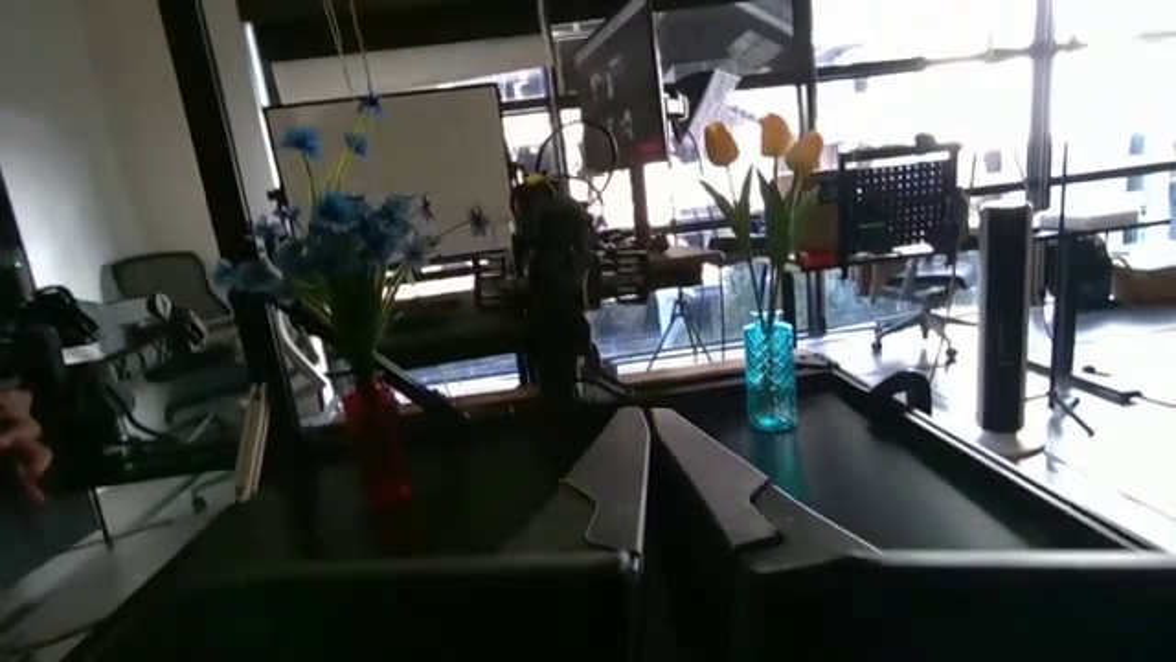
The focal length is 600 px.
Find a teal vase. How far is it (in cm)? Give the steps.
Location: (768, 368)
Opposite edges: (767, 321), (773, 432)
Size in the image = sqrt((773 - 767)^2 + (432 - 321)^2) = 111 px
Actual size: about 12.6 cm
Distance = focal length * actual size / size in the image = 600 * 12.6 / 111 = 68.1 cm
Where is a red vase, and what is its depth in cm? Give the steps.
Location: (370, 403)
Opposite edges: (351, 449), (403, 440)
Size in the image = sqrt((403 - 351)^2 + (449 - 440)^2) = 53 px
Actual size: about 5.2 cm
Distance = focal length * actual size / size in the image = 600 * 5.2 / 53 = 58.9 cm
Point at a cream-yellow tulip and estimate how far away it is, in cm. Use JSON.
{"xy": [717, 136], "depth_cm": 60.7}
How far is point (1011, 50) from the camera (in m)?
3.818
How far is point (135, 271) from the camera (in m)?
3.073
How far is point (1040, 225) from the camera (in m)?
2.570
